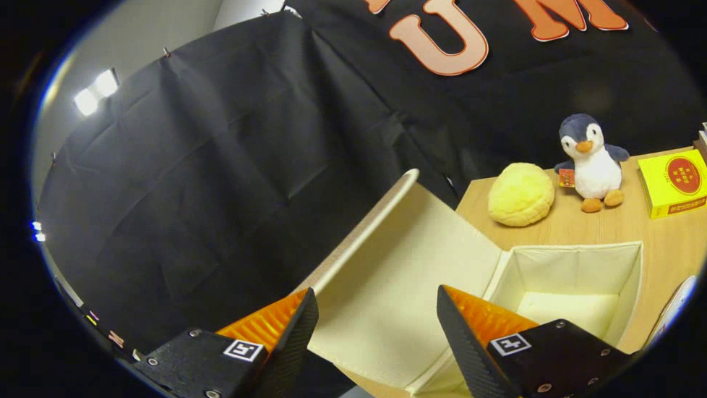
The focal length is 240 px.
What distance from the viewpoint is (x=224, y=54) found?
684 mm

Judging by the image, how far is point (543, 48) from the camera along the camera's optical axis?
334 mm

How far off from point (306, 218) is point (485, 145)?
0.72 meters

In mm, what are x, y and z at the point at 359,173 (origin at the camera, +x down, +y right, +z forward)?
(-114, 23, 912)

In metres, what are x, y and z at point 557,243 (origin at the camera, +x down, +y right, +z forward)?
(0.104, 0.394, 0.327)

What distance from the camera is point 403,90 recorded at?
83.9 cm

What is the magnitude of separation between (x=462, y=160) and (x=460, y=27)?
24.05 inches

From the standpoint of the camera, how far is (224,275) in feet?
2.18

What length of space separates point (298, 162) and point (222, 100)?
1.306 ft

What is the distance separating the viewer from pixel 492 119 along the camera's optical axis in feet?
2.17

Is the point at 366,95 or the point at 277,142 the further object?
the point at 366,95

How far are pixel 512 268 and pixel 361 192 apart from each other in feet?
2.31

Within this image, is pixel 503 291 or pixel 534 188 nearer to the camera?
pixel 503 291

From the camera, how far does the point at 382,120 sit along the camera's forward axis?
36.28 inches

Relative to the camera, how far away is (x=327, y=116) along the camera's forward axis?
33.66 inches

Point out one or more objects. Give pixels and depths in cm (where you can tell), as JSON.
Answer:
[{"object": "round yellow plush", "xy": [521, 195], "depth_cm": 40.0}, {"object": "yellow carton", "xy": [675, 182]}, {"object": "wooden table", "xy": [673, 250]}, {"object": "penguin plush", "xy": [589, 159]}, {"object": "cream fabric storage box", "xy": [572, 271]}]

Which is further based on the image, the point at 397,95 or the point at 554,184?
the point at 397,95

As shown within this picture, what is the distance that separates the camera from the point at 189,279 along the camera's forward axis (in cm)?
60.8
